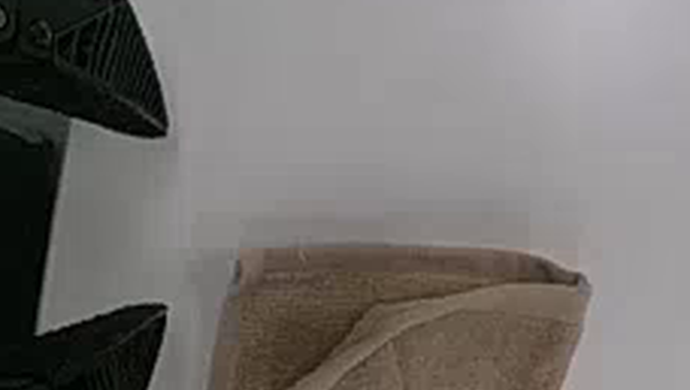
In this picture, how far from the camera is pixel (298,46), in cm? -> Around 22.7cm.
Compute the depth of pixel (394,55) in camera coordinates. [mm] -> 241mm, roughly.
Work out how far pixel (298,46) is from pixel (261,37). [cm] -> I get 1.3cm.
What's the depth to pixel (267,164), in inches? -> Close to 9.1in.
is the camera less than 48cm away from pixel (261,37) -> Yes
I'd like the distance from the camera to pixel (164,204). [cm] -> It's about 22.2cm away.
